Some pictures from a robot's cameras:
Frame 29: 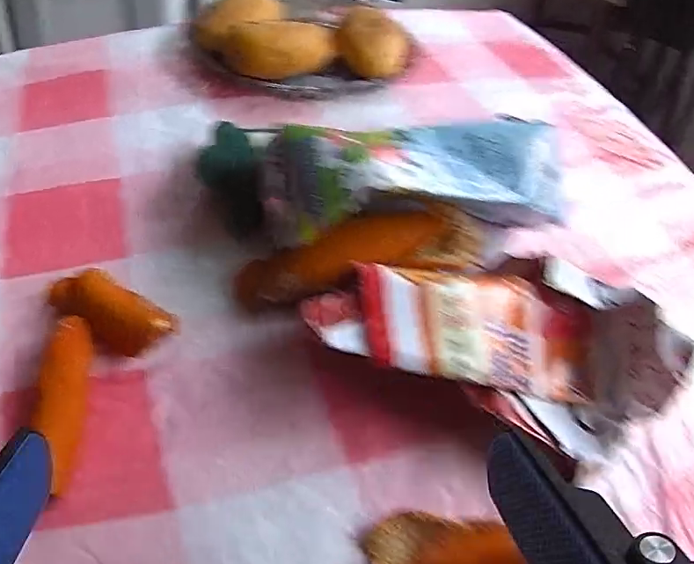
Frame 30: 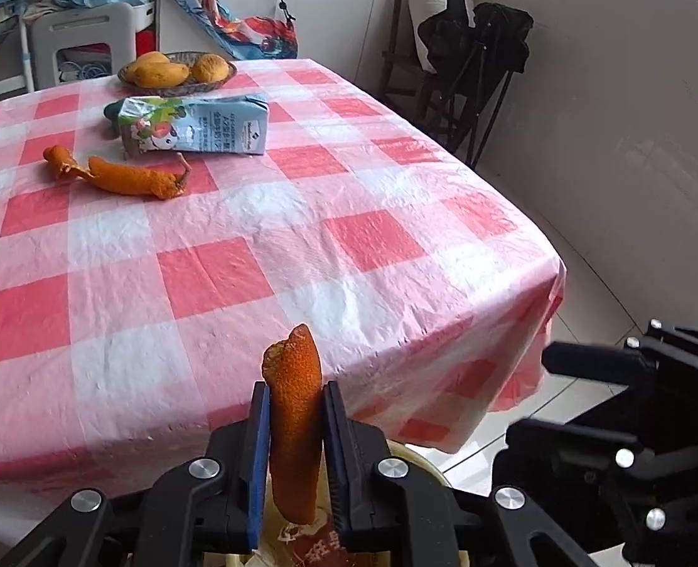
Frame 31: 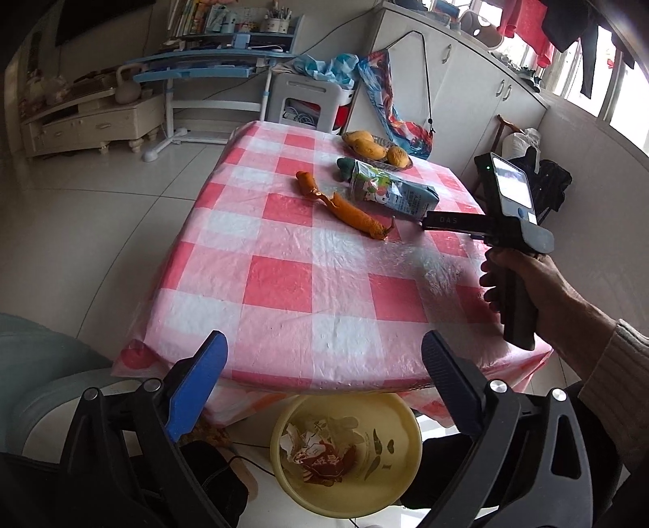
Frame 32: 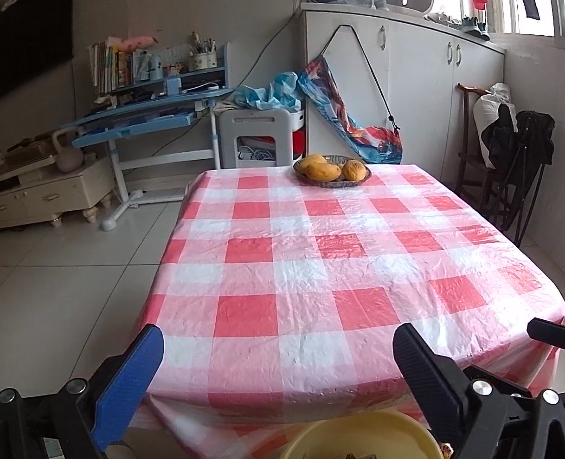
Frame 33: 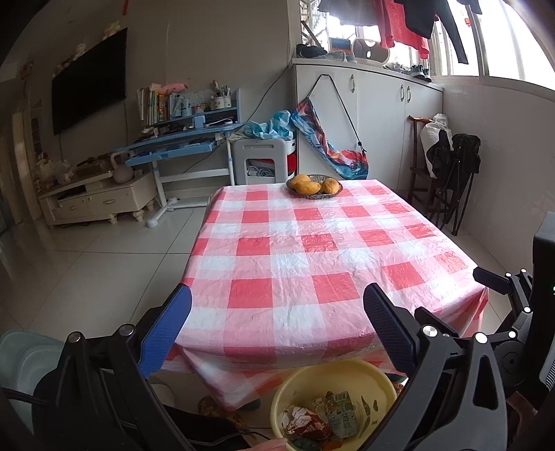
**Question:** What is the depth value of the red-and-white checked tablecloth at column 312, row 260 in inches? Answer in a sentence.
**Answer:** Along the camera's viewing axis, the red-and-white checked tablecloth at column 312, row 260 is 13 inches out.

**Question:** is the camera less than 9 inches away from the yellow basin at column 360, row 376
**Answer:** nope

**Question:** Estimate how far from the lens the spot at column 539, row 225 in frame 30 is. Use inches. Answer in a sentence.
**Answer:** The spot at column 539, row 225 in frame 30 sits 51 inches from the camera.

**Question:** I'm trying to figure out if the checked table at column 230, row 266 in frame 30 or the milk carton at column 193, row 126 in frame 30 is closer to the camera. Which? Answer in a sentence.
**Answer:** Between the checked table at column 230, row 266 in frame 30 and the milk carton at column 193, row 126 in frame 30, the one more in the foreground is the checked table.

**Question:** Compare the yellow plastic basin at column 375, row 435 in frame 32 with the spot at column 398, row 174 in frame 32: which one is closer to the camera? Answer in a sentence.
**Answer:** Of the yellow plastic basin at column 375, row 435 in frame 32 and the spot at column 398, row 174 in frame 32, the lower depth value goes to the yellow plastic basin at column 375, row 435 in frame 32.

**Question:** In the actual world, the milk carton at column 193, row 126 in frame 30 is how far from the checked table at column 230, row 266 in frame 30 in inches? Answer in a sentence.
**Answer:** The actual distance between the milk carton at column 193, row 126 in frame 30 and the checked table at column 230, row 266 in frame 30 is close to 5 inches.

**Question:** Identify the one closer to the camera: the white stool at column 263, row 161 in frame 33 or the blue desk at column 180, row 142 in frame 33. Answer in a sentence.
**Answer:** Depth-wise, of the white stool at column 263, row 161 in frame 33 and the blue desk at column 180, row 142 in frame 33, the nearer is the blue desk.

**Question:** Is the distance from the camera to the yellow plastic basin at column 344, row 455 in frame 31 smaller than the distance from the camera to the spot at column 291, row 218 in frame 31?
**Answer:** nope

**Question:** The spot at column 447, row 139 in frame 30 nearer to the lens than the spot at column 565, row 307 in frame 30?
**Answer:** nope

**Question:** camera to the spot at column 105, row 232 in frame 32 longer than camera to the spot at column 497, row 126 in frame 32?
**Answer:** yep

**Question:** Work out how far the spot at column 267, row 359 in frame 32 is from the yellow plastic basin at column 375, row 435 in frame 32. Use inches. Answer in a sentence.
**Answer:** The actual distance between the spot at column 267, row 359 in frame 32 and the yellow plastic basin at column 375, row 435 in frame 32 is close to 11 inches.

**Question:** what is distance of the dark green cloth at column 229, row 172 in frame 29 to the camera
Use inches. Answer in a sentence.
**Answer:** The depth of the dark green cloth at column 229, row 172 in frame 29 is 9 inches.

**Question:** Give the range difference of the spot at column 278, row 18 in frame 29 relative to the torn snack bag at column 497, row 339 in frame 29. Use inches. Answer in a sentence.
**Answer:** The extra depth of the spot at column 278, row 18 in frame 29 over the torn snack bag at column 497, row 339 in frame 29 is 6 inches.

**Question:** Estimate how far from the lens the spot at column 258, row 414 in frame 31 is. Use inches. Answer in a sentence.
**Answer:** Seen from the camera, the spot at column 258, row 414 in frame 31 lies at a depth of 19 inches.

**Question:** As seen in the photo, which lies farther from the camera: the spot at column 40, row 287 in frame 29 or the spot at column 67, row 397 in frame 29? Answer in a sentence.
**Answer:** For the spot at column 40, row 287 in frame 29 versus the spot at column 67, row 397 in frame 29, the deeper object is the spot at column 40, row 287 in frame 29.

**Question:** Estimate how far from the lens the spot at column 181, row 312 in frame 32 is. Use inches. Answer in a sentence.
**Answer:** The distance from the camera to the spot at column 181, row 312 in frame 32 is 10 inches.

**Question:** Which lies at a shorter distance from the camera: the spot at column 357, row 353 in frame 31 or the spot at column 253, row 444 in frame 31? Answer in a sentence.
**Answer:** Looking at the spot at column 357, row 353 in frame 31 and the spot at column 253, row 444 in frame 31, the camera sits closer to the spot at column 357, row 353 in frame 31.

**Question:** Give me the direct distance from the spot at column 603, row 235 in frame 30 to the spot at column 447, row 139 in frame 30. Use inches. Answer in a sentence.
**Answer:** A string stretched from the spot at column 603, row 235 in frame 30 to the spot at column 447, row 139 in frame 30 would measure 27 inches.

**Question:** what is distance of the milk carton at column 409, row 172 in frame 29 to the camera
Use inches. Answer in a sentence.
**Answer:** The milk carton at column 409, row 172 in frame 29 sits 7 inches from the camera.

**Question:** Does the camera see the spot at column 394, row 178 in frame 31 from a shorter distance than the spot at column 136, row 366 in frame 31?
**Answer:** nope

